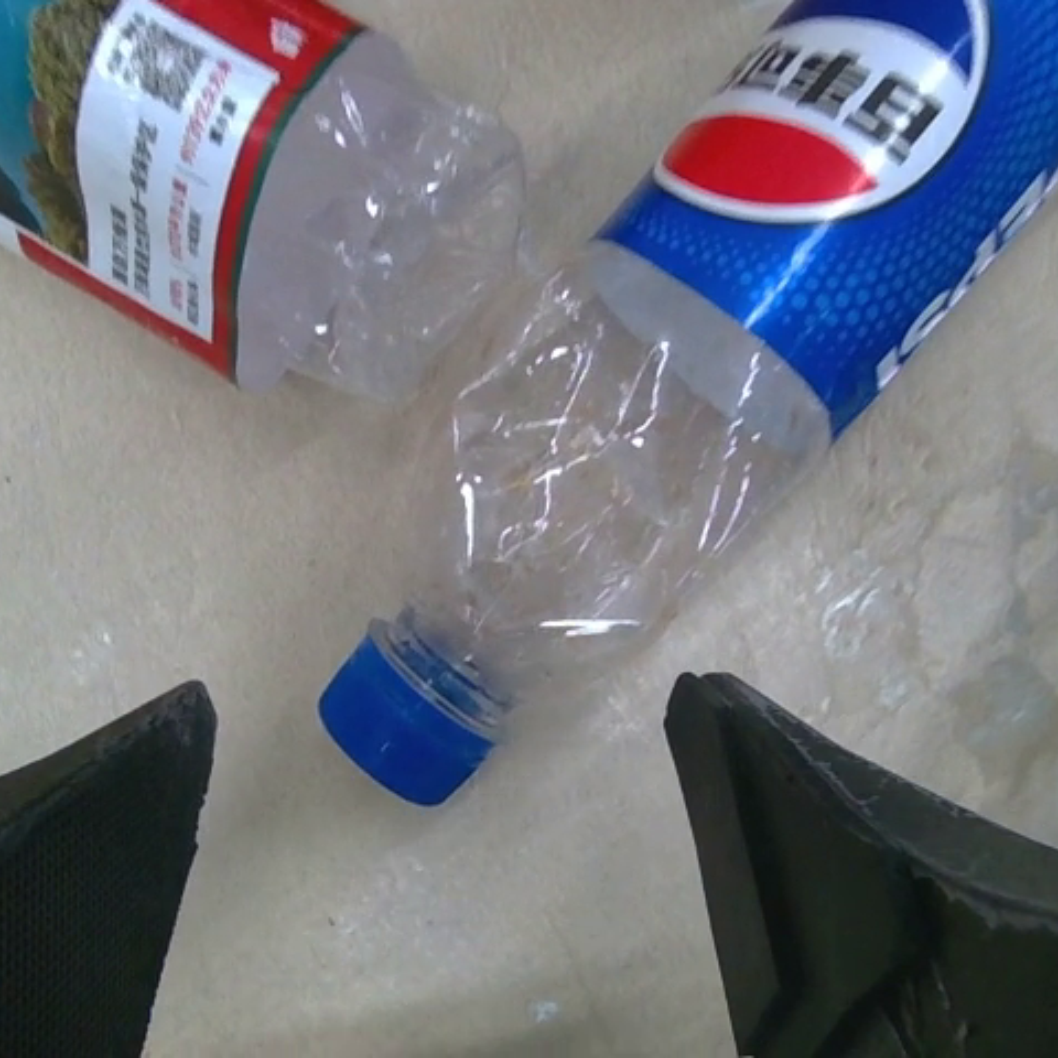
Which side of the cap located at (408, 743) needs a block so the bottle located at (889, 137) can't slide sideways into it, right or left, from the camera's view? Answer in JSON.
Answer:
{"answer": "right"}
If a loop walks image rows from top to bottom, which of the cap located at (408, 743) or the bottle located at (889, 137) does it hit first? Answer in JSON.
Answer:
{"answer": "the bottle"}
If pixels are streamed from the bottom row upward, does the cap located at (408, 743) arrive after the bottle located at (889, 137)? Answer in JSON.
Answer:
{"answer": "no"}
If the arm is centered on the bottle located at (889, 137) and needs to be centered on the cap located at (408, 743), does it move right or left in the camera view? Answer in JSON.
Answer:
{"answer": "left"}
